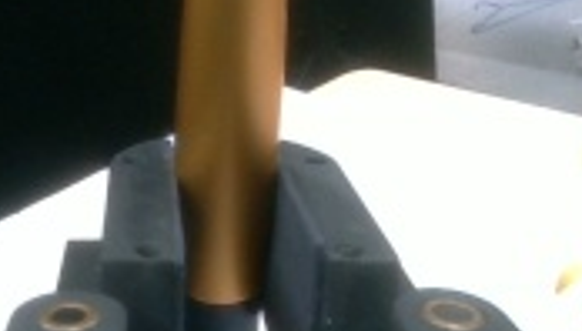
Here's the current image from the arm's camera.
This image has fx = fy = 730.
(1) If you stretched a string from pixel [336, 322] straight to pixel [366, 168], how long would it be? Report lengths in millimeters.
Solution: approximately 408 millimeters
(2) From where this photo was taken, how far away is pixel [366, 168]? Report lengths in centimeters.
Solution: approximately 48.7 centimeters
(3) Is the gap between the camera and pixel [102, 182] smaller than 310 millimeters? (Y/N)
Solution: N
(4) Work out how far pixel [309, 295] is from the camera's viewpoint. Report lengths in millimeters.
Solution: approximately 83 millimeters
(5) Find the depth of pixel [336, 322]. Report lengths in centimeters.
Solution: approximately 8.1 centimeters
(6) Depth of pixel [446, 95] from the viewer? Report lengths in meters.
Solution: approximately 0.598 meters
